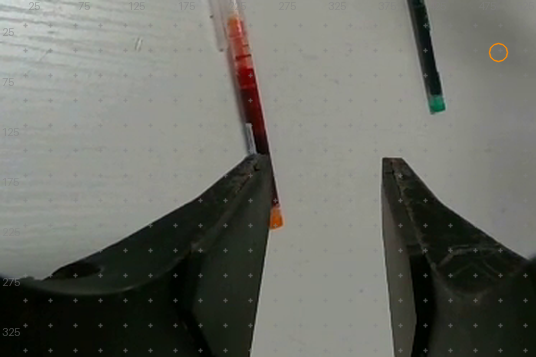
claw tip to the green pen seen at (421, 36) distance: 262 mm
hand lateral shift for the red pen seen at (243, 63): 48 mm to the left
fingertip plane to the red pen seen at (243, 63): 118 mm
